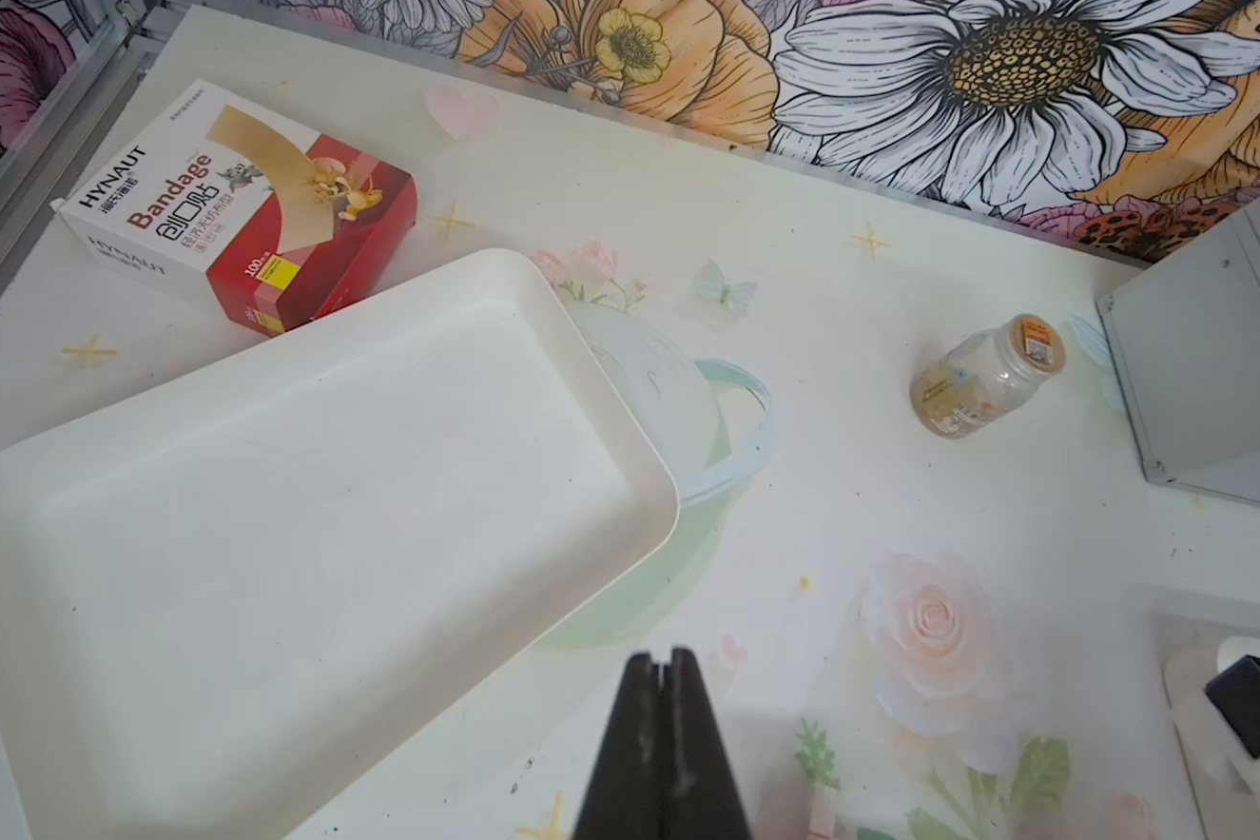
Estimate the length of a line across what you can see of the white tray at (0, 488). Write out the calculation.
Physical size ≈ 18.9 cm
Opposite edges: (224, 360), (388, 753)
Size in the image = √((388 - 224)² + (753 - 360)²) = 426 px
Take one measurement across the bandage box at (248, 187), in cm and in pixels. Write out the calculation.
Physical size ≈ 10.7 cm
Opposite edges: (196, 296), (283, 116)
Size in the image = √((283 - 196)² + (296 - 116)²) = 200 px
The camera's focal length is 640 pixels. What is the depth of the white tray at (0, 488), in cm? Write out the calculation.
Distance from the camera = focal length × physical size / size in the image = 640 × 18.9 / 426 = 28.4 cm
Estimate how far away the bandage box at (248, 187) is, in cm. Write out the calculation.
Distance from the camera = focal length × physical size / size in the image = 640 × 10.7 / 200 = 34.2 cm
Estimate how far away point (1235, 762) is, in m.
0.26
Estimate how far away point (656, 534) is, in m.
0.34
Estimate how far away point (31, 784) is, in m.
0.23
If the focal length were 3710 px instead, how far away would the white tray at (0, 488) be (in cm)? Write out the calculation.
Distance from the camera = focal length × physical size / size in the image = 3710 × 18.9 / 426 = 164.6 cm
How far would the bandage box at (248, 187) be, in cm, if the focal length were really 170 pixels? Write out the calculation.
Distance from the camera = focal length × physical size / size in the image = 170 × 10.7 / 200 = 9.1 cm
